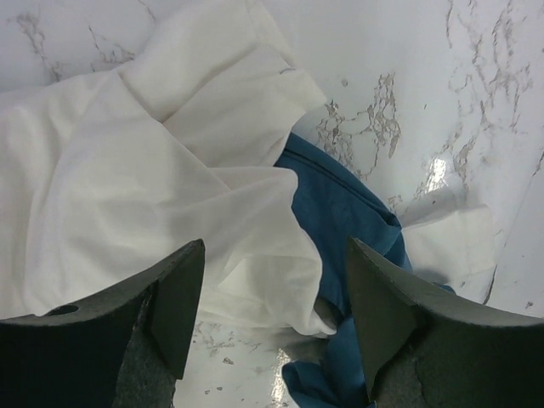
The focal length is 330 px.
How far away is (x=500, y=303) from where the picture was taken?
1.070 ft

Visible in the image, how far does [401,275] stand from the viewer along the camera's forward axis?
100 mm

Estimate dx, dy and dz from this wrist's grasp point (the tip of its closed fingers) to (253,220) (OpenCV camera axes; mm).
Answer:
(-9, -11, 11)

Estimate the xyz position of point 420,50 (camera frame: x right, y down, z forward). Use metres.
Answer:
(0.104, -0.112, 0.239)

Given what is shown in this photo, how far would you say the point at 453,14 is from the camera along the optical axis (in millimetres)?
233

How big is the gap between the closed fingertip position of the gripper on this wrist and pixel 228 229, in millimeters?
24

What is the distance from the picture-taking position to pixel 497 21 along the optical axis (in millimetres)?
239

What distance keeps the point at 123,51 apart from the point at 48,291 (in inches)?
6.01

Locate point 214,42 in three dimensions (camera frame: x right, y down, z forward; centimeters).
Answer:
(-3.2, -8.3, 16.8)

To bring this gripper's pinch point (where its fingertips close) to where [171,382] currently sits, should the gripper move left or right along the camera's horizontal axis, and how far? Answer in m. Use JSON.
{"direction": "left", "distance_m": 0.032}

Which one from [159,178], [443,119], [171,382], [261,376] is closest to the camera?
[171,382]

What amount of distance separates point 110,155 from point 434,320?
14.5 centimetres

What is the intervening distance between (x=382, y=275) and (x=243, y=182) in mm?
92

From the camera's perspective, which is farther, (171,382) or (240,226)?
(240,226)

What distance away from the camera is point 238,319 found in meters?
0.273

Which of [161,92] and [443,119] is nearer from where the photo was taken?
[161,92]

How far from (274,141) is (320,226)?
0.066m

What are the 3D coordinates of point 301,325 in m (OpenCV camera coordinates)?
(0.015, 0.076, 0.209)

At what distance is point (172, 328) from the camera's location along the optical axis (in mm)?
104

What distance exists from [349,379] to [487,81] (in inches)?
9.67

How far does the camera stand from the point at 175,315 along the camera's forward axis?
0.350 feet

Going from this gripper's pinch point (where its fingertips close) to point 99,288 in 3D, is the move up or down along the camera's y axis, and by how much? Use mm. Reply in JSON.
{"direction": "down", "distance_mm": 21}

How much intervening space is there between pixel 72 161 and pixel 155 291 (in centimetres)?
9.8

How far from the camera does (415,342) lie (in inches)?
2.95

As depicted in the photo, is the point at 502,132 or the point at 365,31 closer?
the point at 365,31

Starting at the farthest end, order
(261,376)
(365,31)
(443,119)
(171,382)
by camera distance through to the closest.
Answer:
1. (261,376)
2. (443,119)
3. (365,31)
4. (171,382)

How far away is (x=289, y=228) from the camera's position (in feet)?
0.547
